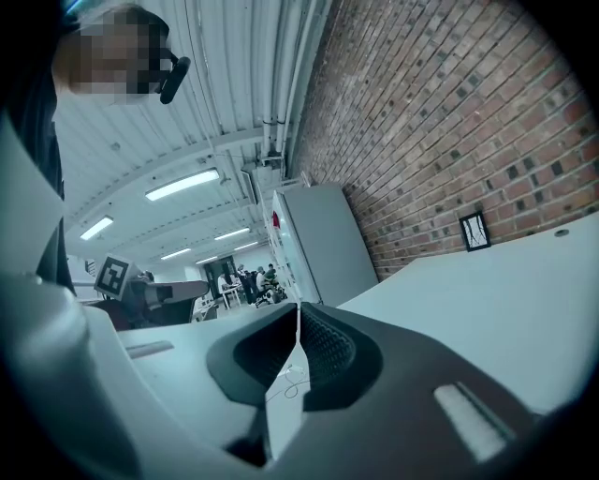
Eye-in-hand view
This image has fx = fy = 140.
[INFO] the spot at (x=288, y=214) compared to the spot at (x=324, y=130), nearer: The spot at (x=288, y=214).
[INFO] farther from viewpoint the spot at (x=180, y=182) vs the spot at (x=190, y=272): The spot at (x=190, y=272).
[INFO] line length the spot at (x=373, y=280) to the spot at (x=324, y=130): 1396 mm.
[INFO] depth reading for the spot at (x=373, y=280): 1007 mm.
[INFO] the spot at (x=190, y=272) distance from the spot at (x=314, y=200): 4535 mm.
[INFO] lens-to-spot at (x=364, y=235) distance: 1144 mm.
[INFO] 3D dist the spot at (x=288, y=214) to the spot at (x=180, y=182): 1786 mm.
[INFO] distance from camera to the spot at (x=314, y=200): 1060 mm.
